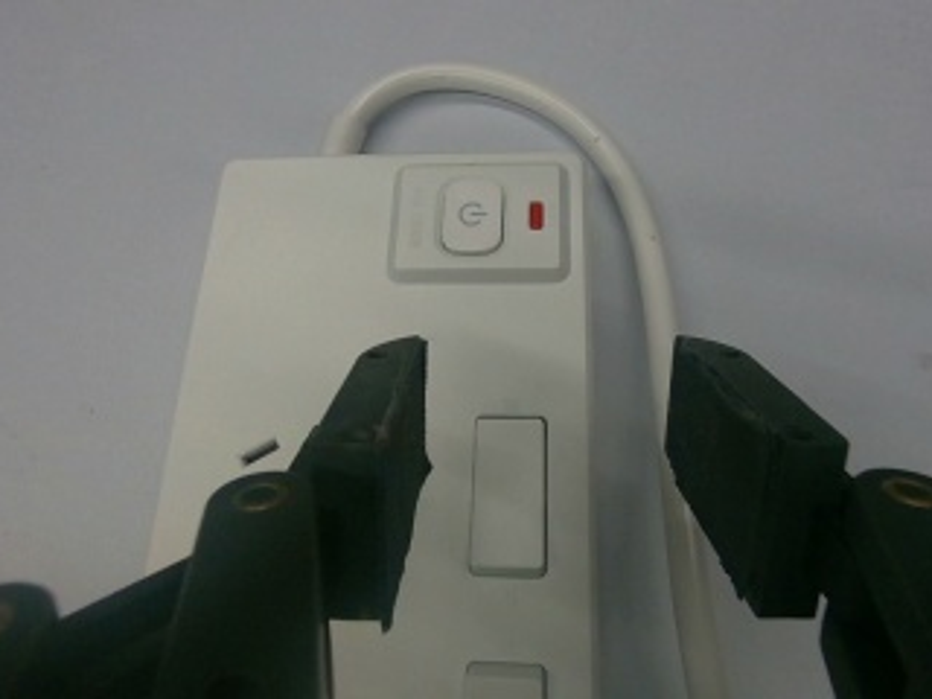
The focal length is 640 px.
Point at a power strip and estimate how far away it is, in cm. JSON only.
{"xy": [374, 249], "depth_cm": 13.9}
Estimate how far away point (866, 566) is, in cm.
6.2
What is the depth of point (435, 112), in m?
0.178
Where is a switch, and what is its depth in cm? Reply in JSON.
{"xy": [470, 222], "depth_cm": 13.7}
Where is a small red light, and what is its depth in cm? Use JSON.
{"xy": [534, 205], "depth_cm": 13.8}
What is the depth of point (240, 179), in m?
0.149
